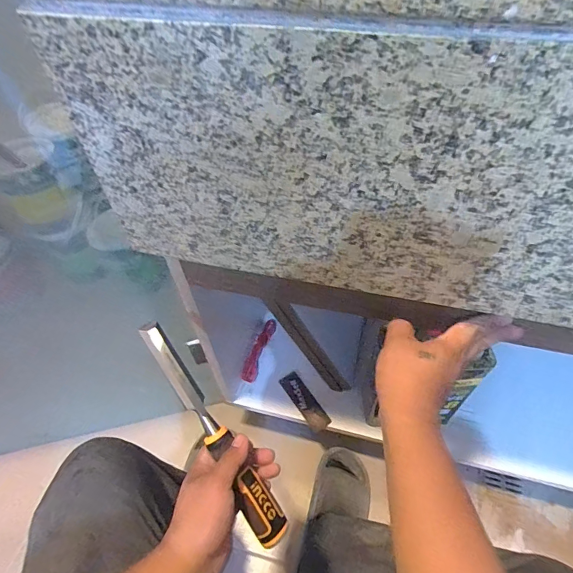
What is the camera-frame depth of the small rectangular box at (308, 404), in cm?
84.8
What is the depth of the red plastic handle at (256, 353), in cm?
91.2
